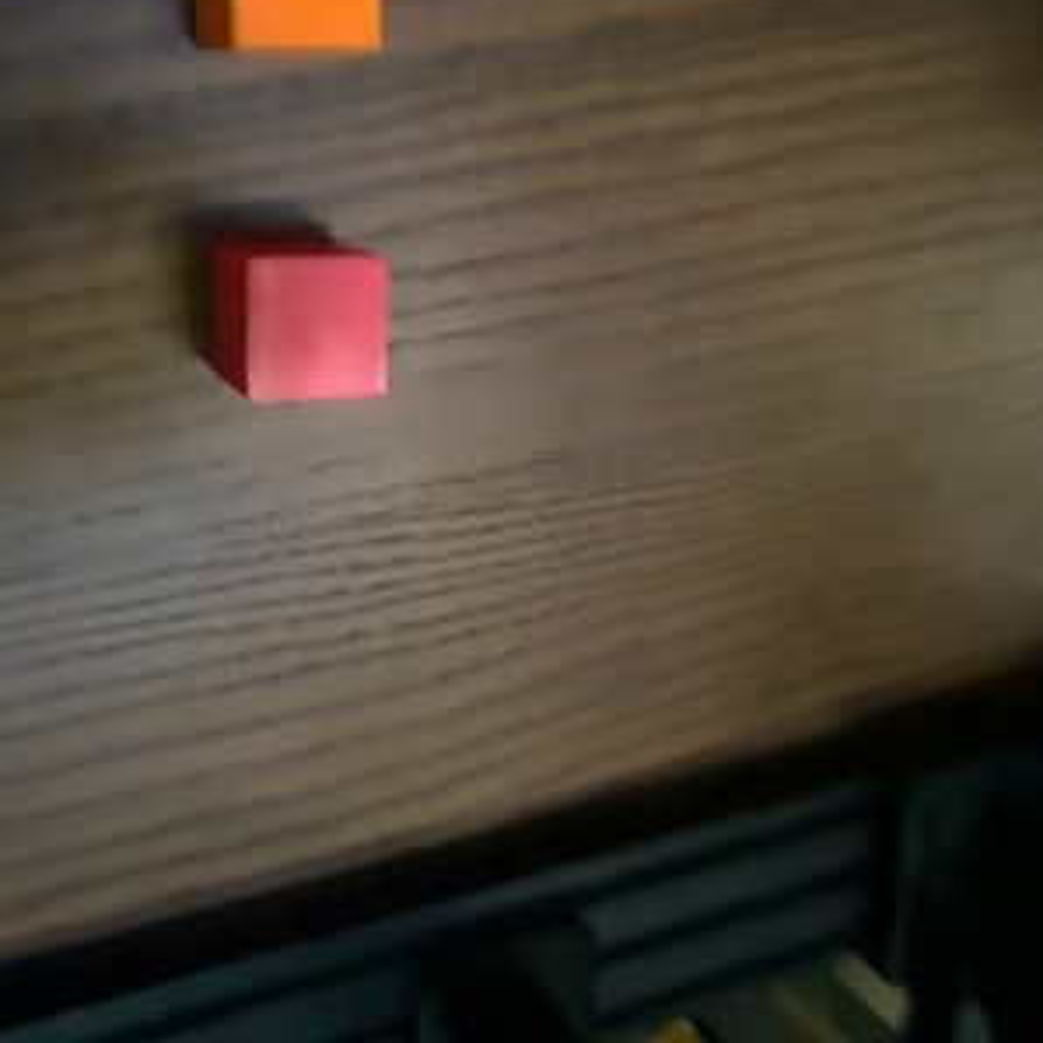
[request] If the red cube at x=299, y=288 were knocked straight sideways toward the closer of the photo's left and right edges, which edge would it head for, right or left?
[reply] left
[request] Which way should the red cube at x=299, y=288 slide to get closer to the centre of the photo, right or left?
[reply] right
